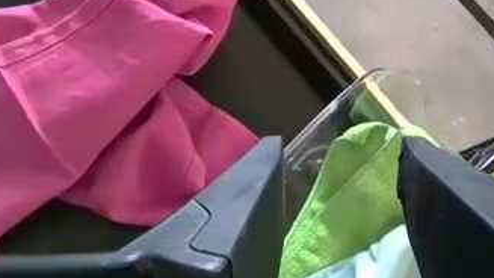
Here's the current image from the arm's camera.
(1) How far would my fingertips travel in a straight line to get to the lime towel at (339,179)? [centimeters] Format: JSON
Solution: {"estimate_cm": 24.2}
